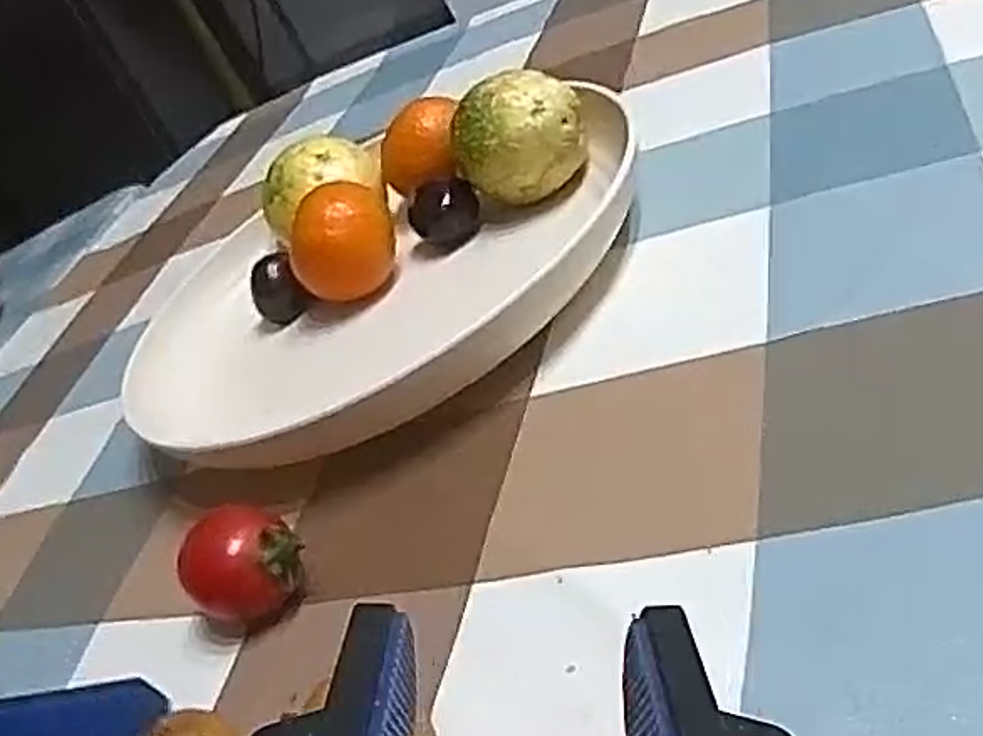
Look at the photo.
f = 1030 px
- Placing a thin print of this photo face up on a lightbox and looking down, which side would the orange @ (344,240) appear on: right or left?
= left
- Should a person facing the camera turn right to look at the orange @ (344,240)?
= yes
